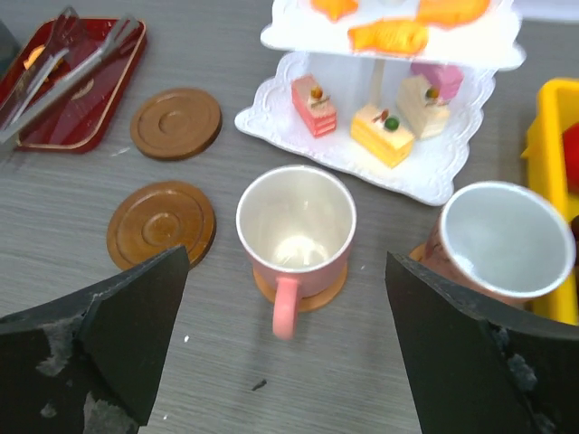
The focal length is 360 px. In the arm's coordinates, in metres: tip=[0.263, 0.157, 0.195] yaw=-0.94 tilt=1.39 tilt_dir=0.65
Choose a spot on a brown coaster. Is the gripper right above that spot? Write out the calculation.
Brown coaster: at (167, 214)
Where the gripper would land: (299, 313)
Offset right in the picture ~ -0.140 m
Offset up in the picture ~ 0.123 m
Picture right, in the arm's axes = (cos(yaw), sin(yaw)) = (cos(-0.94), sin(-0.94)) = (0.590, -0.808)
Picture up, in the arm's axes = (-sin(yaw), cos(yaw)) = (0.808, 0.590)
Move = offset right * picture right + offset up * picture up = -0.140 * (0.590, -0.808) + 0.123 * (0.808, 0.590) = (0.017, 0.186) m
Goal = tip + move = (0.263, 0.157) + (0.017, 0.186) = (0.280, 0.343) m
Distance to move = sqrt(0.017**2 + 0.186**2) = 0.187 m
Lined up (within 0.02 m)? 0.187 >= 0.02, so no
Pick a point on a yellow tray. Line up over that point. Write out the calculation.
Yellow tray: at (557, 97)
Where the gripper would land: (299, 313)
Offset right in the picture ~ 0.259 m
Offset up in the picture ~ 0.222 m
Picture right, in the arm's axes = (cos(yaw), sin(yaw)) = (cos(-0.94), sin(-0.94)) = (0.590, -0.808)
Picture up, in the arm's axes = (-sin(yaw), cos(yaw)) = (0.808, 0.590)
Move = offset right * picture right + offset up * picture up = 0.259 * (0.590, -0.808) + 0.222 * (0.808, 0.590) = (0.332, -0.078) m
Goal = tip + move = (0.263, 0.157) + (0.332, -0.078) = (0.595, 0.079) m
Distance to move = sqrt(0.332**2 + (-0.078)**2) = 0.341 m
Lined up to begin with (within 0.02 m)? 0.341 >= 0.02, so no
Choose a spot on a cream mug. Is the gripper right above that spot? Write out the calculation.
Cream mug: at (296, 212)
Where the gripper would land: (299, 313)
Offset right in the picture ~ -0.004 m
Offset up in the picture ~ 0.091 m
Picture right, in the arm's axes = (cos(yaw), sin(yaw)) = (cos(-0.94), sin(-0.94)) = (0.590, -0.808)
Picture up, in the arm's axes = (-sin(yaw), cos(yaw)) = (0.808, 0.590)
Move = offset right * picture right + offset up * picture up = -0.004 * (0.590, -0.808) + 0.091 * (0.808, 0.590) = (0.071, 0.057) m
Goal = tip + move = (0.263, 0.157) + (0.071, 0.057) = (0.334, 0.214) m
Distance to move = sqrt(0.071**2 + 0.057**2) = 0.091 m
Lined up (within 0.02 m)? 0.091 >= 0.02, so no
